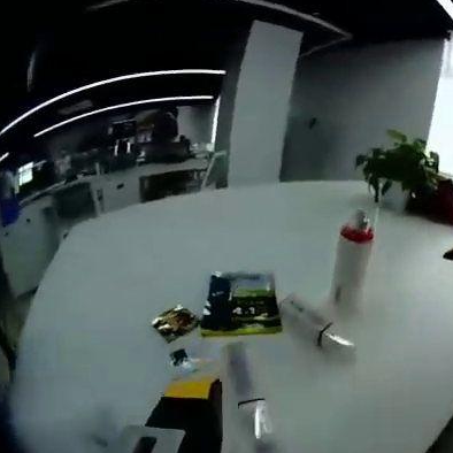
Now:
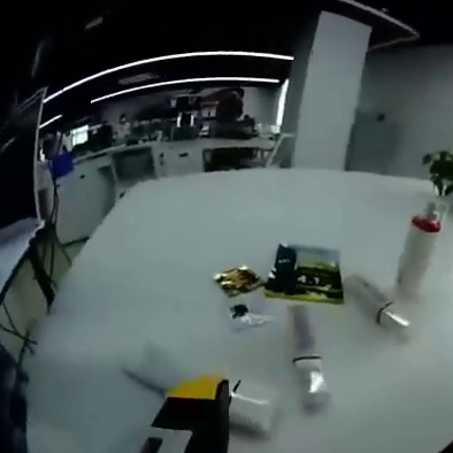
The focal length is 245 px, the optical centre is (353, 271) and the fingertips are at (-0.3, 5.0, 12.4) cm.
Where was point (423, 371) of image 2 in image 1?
[373, 392]
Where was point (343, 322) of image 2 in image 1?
[283, 352]
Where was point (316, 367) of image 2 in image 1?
[260, 409]
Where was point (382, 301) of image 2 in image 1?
[320, 324]
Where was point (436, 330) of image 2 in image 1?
[382, 344]
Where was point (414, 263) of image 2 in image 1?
[349, 278]
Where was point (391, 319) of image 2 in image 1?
[332, 340]
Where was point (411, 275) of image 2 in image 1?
[348, 290]
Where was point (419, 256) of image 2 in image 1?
[353, 270]
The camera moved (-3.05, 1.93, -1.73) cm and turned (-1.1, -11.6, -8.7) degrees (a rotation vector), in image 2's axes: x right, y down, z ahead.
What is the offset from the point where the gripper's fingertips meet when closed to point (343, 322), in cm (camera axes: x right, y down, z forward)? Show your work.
Same point in image 1: (283, 352)
Lens distortion: too large to triangulate
Depth by eye ≈ 32.5 cm
Right of the camera ≈ -1.4 cm
Down from the camera ≈ 6.9 cm
From the fingertips = (right, down, depth) − fingertips = (-1.4, 6.9, 32.5) − (-0.3, 5.0, 12.4) = (-1.1, 1.9, 20.1) cm
Would the fingertips close on that exact spot? no
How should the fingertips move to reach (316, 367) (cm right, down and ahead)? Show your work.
Same point in image 1: (260, 409)
Lens distortion: too large to triangulate
Depth by eye ≈ 22.8 cm
Right of the camera ≈ -3.7 cm
Down from the camera ≈ 9.5 cm
From the fingertips = (right, down, depth) − fingertips = (-3.7, 9.5, 22.8) − (-0.3, 5.0, 12.4) = (-3.4, 4.5, 10.4) cm
Would the fingertips close on that exact spot? no
